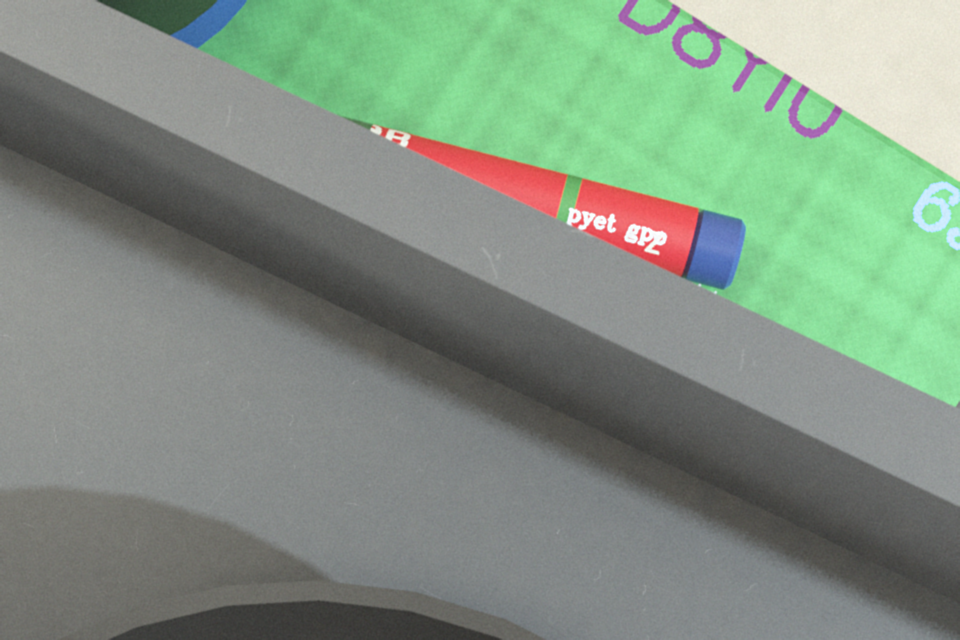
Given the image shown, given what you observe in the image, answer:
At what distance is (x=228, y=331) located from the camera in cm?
36.3

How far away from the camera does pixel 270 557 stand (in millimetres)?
358

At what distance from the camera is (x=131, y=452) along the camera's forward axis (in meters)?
0.361

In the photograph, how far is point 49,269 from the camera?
0.365 meters

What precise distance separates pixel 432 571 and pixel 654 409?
0.081 meters

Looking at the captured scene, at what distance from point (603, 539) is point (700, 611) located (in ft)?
0.070

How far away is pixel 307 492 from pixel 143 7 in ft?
0.297

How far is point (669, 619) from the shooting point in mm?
357

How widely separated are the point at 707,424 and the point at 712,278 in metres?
0.081

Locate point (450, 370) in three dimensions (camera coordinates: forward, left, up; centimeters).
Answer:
(36.3, 0.5, -0.9)

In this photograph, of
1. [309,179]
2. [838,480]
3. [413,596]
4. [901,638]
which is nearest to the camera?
[309,179]

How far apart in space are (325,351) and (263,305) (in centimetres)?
1.4

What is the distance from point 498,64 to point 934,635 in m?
0.131

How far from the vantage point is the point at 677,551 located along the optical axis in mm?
358

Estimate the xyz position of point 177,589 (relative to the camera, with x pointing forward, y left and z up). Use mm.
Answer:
(358, 54, -48)

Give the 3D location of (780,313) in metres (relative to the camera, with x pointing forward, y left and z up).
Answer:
(0.367, -0.055, 0.001)

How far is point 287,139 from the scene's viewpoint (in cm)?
24.9

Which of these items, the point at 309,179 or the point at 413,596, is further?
the point at 413,596

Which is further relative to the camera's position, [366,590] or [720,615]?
[720,615]

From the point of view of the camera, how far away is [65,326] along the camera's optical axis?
0.364 metres

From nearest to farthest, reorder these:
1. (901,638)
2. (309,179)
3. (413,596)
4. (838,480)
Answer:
(309,179)
(838,480)
(413,596)
(901,638)

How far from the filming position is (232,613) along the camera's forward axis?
30.9cm

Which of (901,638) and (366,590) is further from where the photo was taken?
(901,638)
